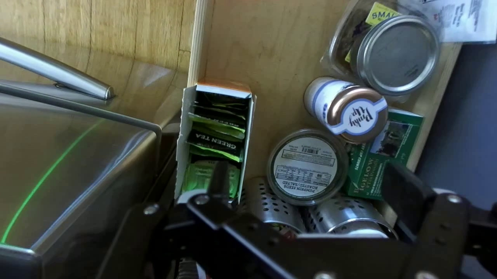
The copper-lidded jar at (360, 116) and the closed green carton at (372, 167) sit about 4.5 inches from each other.
The real-world width of the round tub is close to 4.6 inches.
Edge to edge, the copper-lidded jar spans 2.4 inches.
Between the steel fridge and the copper-lidded jar, the one more in the foreground is the steel fridge.
